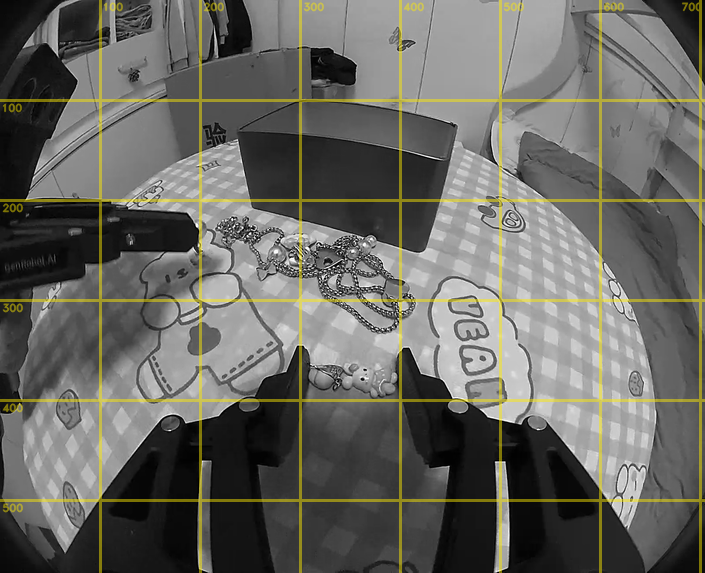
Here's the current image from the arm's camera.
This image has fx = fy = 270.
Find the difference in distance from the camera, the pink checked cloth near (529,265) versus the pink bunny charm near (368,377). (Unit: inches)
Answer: 2.2 inches
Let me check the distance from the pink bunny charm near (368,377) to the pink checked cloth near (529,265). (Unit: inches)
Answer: 5.9 inches
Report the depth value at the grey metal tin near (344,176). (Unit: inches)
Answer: 6.0 inches
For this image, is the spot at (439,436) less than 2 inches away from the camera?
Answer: No
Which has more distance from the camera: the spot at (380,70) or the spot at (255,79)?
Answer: The spot at (380,70)
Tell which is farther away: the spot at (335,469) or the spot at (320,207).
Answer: The spot at (320,207)
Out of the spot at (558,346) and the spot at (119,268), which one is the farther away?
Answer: The spot at (119,268)
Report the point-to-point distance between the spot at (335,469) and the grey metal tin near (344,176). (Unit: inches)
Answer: 6.0 inches
